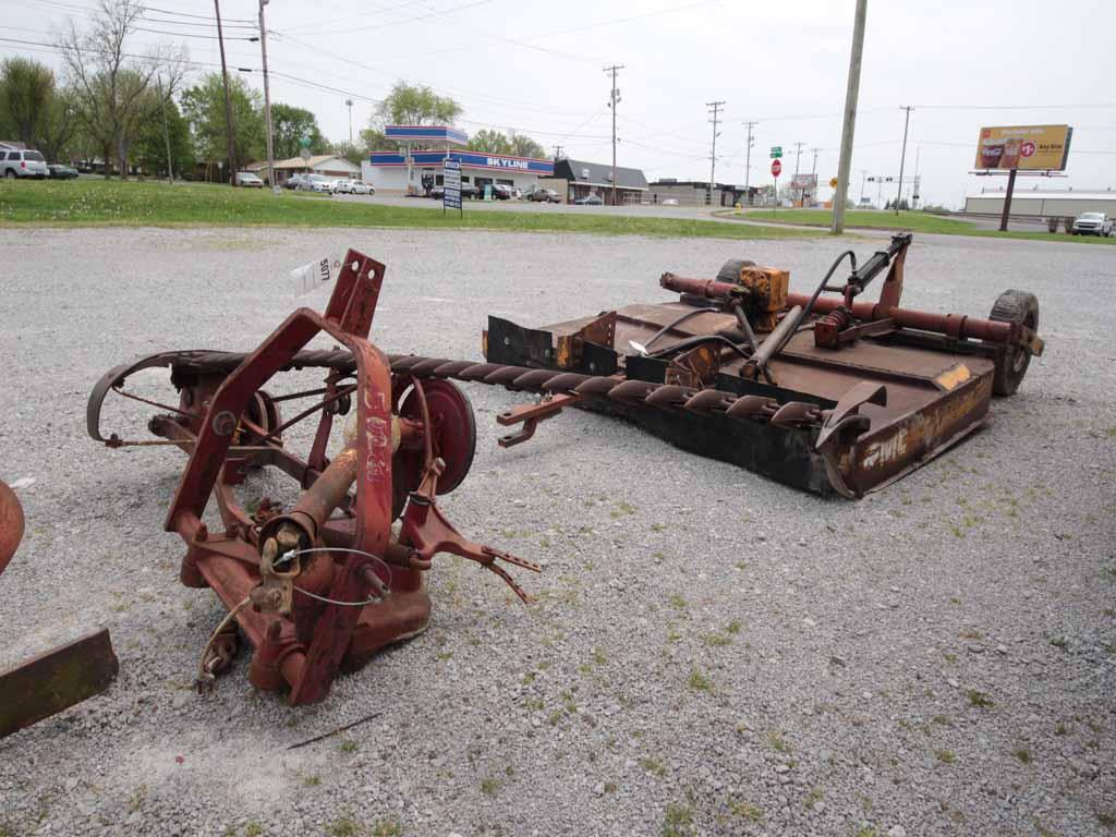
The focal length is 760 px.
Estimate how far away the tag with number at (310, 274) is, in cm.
235.3
